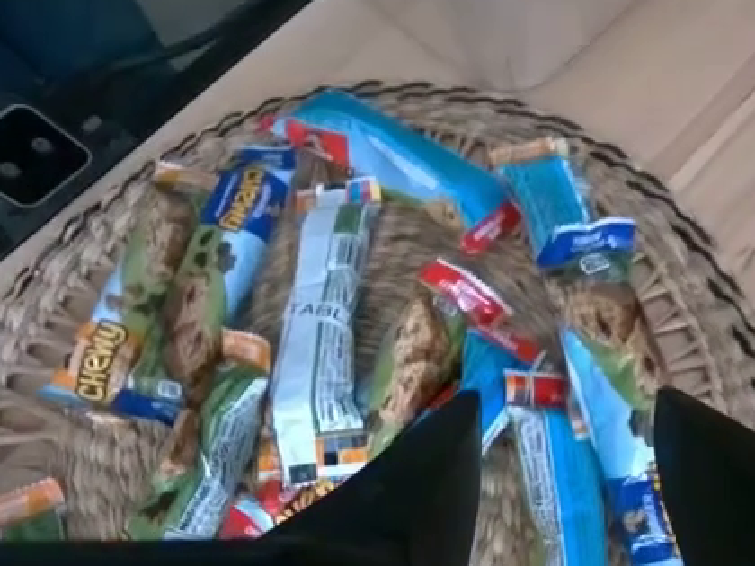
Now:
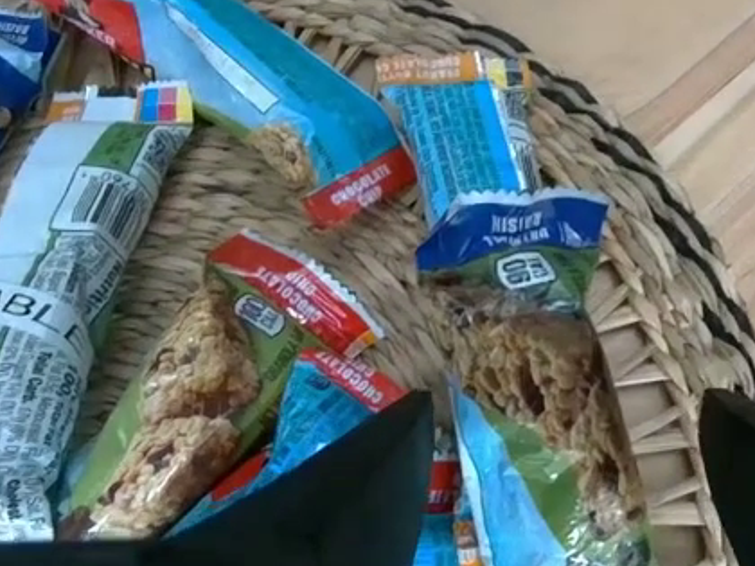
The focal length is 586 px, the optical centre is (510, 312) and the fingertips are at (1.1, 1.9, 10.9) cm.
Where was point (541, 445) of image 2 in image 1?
[611, 353]
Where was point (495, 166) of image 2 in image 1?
[569, 208]
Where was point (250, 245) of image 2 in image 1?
[438, 267]
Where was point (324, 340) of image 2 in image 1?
[481, 318]
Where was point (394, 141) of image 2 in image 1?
[504, 199]
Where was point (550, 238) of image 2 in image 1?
[606, 245]
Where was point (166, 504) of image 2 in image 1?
[410, 409]
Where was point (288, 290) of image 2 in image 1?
[457, 291]
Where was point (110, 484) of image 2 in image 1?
[386, 397]
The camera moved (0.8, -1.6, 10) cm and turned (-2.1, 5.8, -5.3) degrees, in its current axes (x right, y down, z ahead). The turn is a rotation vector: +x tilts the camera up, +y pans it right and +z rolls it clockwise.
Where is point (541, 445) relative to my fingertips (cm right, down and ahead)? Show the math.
Same point in image 1: (611, 353)
Lens distortion: small
Without the rotation = (611, 353) rotated by (2.1, -5.8, 5.3) degrees = (548, 337)
Disparity in y = 337 − 445 = -108 px
Pixels from centre = 337 − 312 = 25 px
Depth = (focal length × move down − pixels from centre × move ahead) ÷ disparity = (586 × (-1.6) − 25 × 10) ÷ (-108) = (-937.6 − 250) ÷ (-108) = -1187.6 ÷ (-108) = 11.0 cm
Right of the camera = (x − centre x) × depth ÷ focal length = (541 − 510) × 11.0 ÷ 586 = 0.6 cm
Down from the camera = (y − centre y) × depth ÷ focal length = (445 − 312) × 11.0 ÷ 586 = 2.5 cm
From the fingertips = (right, down, depth) − fingertips = (0.6, 2.5, 11.0) − (1.1, 1.9, 10.9) = (-0.5, 0.6, 0.1) cm
Is that point where the fingertips would close? yes
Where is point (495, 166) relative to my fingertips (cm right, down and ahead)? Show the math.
Same point in image 1: (569, 208)
Lens distortion: small
Without the rotation = (569, 208) rotated by (2.1, -5.8, 5.3) degrees = (520, 190)
Disparity in x = 520 − 495 = 25 px
Pixels from centre = 520 − 510 = 10 px
Depth = (focal length × move right − pixels from centre × move ahead) ÷ disparity = (586 × 0.8 − 10 × 10) ÷ 25 = (468.8 − 100) ÷ 25 = 368.8 ÷ 25 = 14.8 cm
Right of the camera = (x − centre x) × depth ÷ focal length = (495 − 510) × 14.8 ÷ 586 = -0.4 cm
Down from the camera = (y − centre y) × depth ÷ focal length = (166 − 312) × 14.8 ÷ 586 = -3.7 cm
From the fingertips = (right, down, depth) − fingertips = (-0.4, -3.7, 14.8) − (1.1, 1.9, 10.9) = (-1.5, -5.6, 3.9) cm
Is that point where the fingertips would close? no
